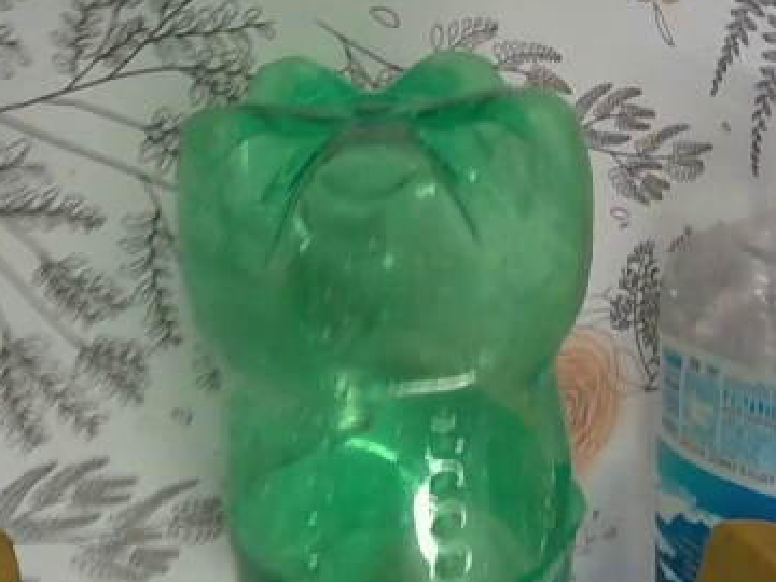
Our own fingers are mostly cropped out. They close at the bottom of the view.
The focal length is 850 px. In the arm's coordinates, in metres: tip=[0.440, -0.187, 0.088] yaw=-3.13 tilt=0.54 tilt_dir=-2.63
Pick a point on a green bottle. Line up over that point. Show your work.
Green bottle: at (386, 242)
Spot straight below the gripper: (247, 452)
Offset right in the image ~ 0.013 m
Offset up in the image ~ 0.033 m
Image right, in the arm's axes = (cos(yaw), sin(yaw)) = (cos(-3.13), sin(-3.13)) = (-1.000, -0.012)
Image up, in the arm's axes = (-sin(yaw), cos(yaw)) = (0.012, -1.000)
Move = offset right * image right + offset up * image up = 0.013 * (-1.000, -0.012) + 0.033 * (0.012, -1.000) = (-0.013, -0.033) m
New position = tip + move = (0.440, -0.187) + (-0.013, -0.033) = (0.427, -0.220) m
Length of the move = sqrt((-0.013)**2 + (-0.033)**2) = 0.035 m
Already lined up (within 0.02 m)? 0.035 >= 0.02, so no
